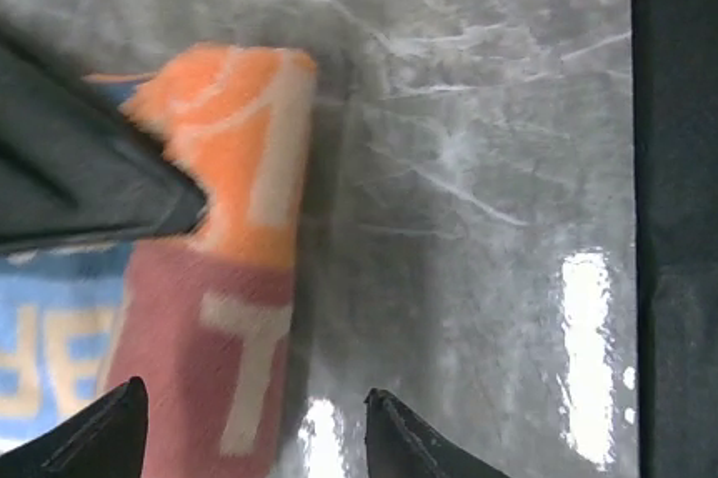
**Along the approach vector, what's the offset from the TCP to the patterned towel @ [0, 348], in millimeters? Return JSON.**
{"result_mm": 59}

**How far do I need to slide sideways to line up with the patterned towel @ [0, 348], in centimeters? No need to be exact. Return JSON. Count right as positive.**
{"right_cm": -10}

